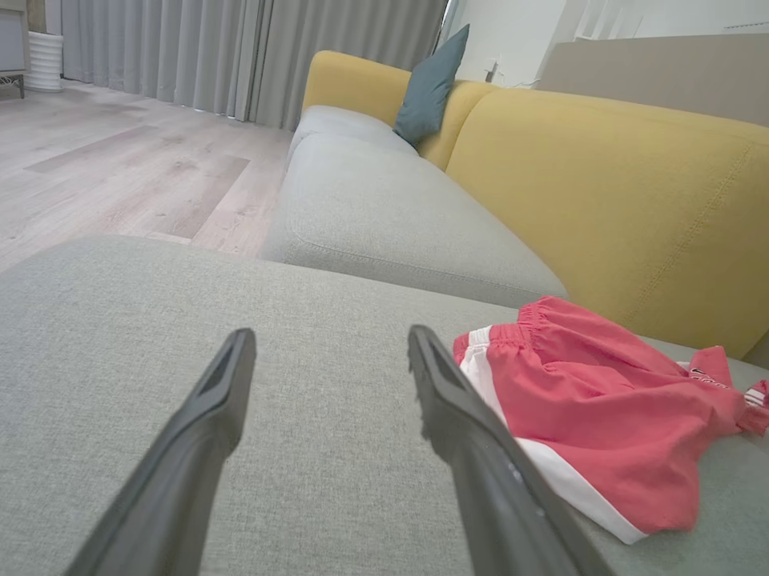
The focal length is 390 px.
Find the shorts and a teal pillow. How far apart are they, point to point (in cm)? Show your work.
Shorts: pixel (601, 416), depth ≈ 25.5 cm
Teal pillow: pixel (428, 89), depth ≈ 171.4 cm
Gap across the image ≈ 106.7 cm
Depth gap = 171.4 − 25.5 = 145.9 cm
Straight-line distance = √(gap across the image² + depth gap²) = √(106.7² + 145.9²) = 180.8 cm
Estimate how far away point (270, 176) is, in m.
2.106
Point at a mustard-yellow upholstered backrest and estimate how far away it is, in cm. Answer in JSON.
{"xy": [658, 208], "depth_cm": 61.4}
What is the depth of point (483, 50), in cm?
222.4
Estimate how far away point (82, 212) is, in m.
1.243
